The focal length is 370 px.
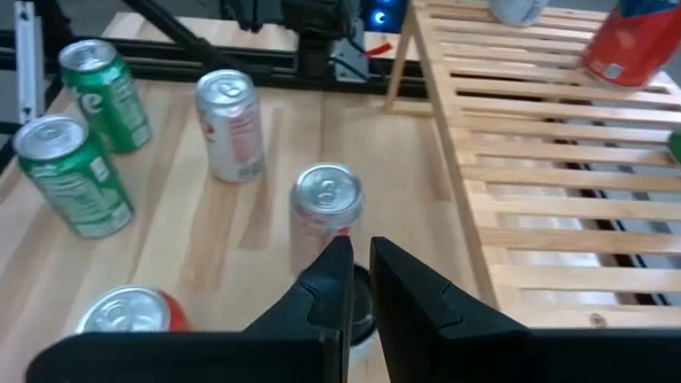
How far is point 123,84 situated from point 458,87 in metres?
0.347

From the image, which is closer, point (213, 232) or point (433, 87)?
point (433, 87)

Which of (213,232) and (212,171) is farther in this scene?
(212,171)

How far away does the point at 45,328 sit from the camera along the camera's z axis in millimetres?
327

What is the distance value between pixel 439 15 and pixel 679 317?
346mm

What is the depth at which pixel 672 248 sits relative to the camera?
24.4cm

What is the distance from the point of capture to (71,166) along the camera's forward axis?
0.308 metres

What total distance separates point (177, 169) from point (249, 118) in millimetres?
140

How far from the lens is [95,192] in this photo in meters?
0.340

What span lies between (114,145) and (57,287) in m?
0.172

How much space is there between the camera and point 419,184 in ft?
1.576

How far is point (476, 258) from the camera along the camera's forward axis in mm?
237

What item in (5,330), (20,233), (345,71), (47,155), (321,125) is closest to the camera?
(47,155)

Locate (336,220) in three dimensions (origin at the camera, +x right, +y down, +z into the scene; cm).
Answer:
(-0.3, 2.3, 29.7)

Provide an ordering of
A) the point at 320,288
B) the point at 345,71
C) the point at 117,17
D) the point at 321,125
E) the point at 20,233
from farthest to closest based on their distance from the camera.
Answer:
1. the point at 117,17
2. the point at 345,71
3. the point at 321,125
4. the point at 20,233
5. the point at 320,288

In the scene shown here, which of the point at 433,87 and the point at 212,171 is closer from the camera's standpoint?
the point at 433,87

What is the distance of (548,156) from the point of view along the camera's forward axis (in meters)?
0.288

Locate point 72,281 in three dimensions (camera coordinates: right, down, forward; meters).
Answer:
(-0.261, 0.088, 0.356)

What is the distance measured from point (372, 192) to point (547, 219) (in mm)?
229

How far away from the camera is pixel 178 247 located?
15.40 inches

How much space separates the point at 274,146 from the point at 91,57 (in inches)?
8.71

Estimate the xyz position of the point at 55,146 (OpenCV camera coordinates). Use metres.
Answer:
(-0.237, -0.038, 0.303)

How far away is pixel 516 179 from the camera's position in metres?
0.270
